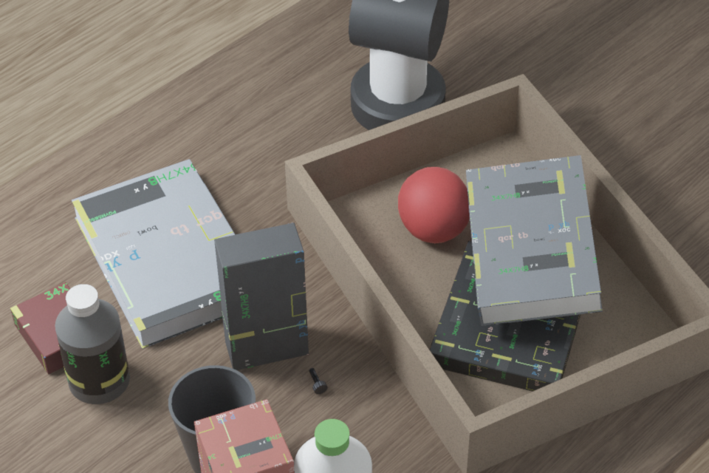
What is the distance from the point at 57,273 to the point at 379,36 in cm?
43.6

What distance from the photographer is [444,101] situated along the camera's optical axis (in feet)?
6.137

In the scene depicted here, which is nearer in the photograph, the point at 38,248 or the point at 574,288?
the point at 574,288

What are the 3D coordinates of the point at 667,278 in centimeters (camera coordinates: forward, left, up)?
(165.1, -32.2, -4.3)

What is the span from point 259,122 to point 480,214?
346mm

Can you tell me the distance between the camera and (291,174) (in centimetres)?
172.8

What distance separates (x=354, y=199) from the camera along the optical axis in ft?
5.884

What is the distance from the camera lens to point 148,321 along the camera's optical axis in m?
1.644

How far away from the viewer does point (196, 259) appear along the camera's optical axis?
170.1 centimetres

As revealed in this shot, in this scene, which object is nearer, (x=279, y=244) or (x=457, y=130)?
(x=279, y=244)

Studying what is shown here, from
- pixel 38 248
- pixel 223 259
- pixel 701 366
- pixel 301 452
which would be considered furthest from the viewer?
pixel 38 248

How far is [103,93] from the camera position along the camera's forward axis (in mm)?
2993

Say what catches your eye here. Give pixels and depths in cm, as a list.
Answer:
- bolt (317, 384): 160.9 cm

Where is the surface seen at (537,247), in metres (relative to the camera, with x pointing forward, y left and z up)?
(1.623, -0.185, -0.011)

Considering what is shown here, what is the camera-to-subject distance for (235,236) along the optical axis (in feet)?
5.065

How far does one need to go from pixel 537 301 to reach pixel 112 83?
1596mm

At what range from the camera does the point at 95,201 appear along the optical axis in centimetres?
175.8

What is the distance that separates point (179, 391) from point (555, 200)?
0.437m
